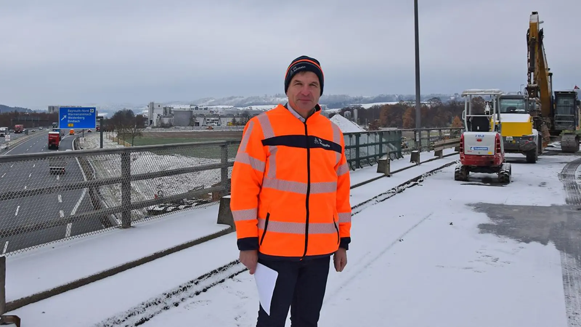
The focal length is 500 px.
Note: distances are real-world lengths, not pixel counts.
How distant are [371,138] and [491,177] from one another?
4771mm

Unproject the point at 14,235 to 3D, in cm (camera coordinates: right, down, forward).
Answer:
(-342, 89, 624)

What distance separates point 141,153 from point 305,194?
5.80 m

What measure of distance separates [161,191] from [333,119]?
30085 millimetres

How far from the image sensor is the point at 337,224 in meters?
3.32

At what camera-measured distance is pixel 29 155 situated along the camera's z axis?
6.46 meters

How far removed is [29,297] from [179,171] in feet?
15.3

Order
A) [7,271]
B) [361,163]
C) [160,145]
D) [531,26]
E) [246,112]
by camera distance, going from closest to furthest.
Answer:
[7,271] < [160,145] < [361,163] < [531,26] < [246,112]

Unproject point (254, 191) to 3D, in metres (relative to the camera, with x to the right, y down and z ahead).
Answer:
(-0.22, 0.17, 3.05)

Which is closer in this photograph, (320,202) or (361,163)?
(320,202)

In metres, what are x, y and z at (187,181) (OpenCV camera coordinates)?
(-1.95, 0.33, 9.53)

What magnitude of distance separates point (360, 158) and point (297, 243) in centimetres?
1580

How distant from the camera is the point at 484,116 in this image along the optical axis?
16859mm

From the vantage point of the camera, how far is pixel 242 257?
10.1 ft

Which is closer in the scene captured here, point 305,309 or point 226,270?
point 305,309

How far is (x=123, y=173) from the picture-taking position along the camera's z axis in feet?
26.1

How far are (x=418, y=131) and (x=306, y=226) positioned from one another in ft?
71.9

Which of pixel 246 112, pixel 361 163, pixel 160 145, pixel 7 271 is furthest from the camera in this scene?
pixel 246 112

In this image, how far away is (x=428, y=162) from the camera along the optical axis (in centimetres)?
2212

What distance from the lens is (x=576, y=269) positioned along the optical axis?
6.50m

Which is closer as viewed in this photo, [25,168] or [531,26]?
[25,168]

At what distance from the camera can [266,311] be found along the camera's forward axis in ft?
10.2

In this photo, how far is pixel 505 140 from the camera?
70.0 ft
